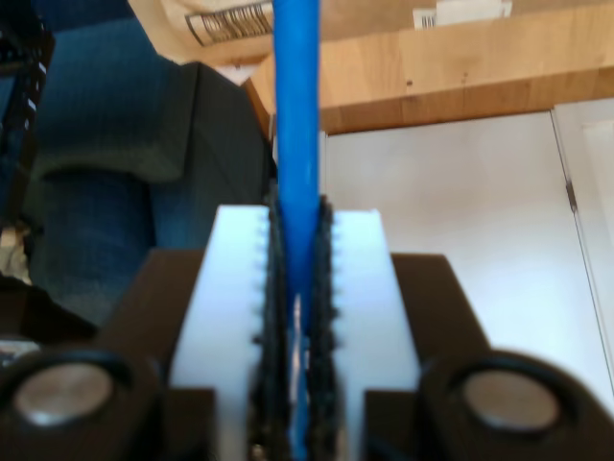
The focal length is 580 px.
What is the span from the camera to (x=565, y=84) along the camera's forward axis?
1.74 m

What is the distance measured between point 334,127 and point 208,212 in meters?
0.80

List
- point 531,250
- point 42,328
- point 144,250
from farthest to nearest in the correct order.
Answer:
point 42,328 > point 531,250 > point 144,250

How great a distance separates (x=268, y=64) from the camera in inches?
21.23

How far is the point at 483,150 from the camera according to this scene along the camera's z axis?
1852 mm

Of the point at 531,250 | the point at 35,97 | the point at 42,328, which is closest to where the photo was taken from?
the point at 35,97

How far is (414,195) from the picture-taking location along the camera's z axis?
1832 mm

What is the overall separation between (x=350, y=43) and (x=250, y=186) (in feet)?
3.46

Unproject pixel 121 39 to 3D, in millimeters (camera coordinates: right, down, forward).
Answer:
(-363, -355, 1109)

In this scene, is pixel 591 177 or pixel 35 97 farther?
pixel 591 177

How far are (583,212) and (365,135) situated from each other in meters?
0.71

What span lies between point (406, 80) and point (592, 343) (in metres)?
1.21

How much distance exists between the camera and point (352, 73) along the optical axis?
636mm

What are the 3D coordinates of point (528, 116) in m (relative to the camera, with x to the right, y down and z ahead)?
(0.680, -0.355, 1.870)

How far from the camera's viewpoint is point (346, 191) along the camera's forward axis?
1887mm

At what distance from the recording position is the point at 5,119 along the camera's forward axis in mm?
471

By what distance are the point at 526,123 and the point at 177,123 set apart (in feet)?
3.95

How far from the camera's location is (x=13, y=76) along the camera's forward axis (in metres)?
0.51

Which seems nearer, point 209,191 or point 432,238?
point 209,191

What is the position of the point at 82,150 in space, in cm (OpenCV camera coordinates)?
(-39.6, -13.4, 100.8)

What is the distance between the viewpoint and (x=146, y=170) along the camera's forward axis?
106.4 cm

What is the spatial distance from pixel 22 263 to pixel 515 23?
61.16 inches

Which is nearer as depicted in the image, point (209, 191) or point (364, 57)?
point (364, 57)
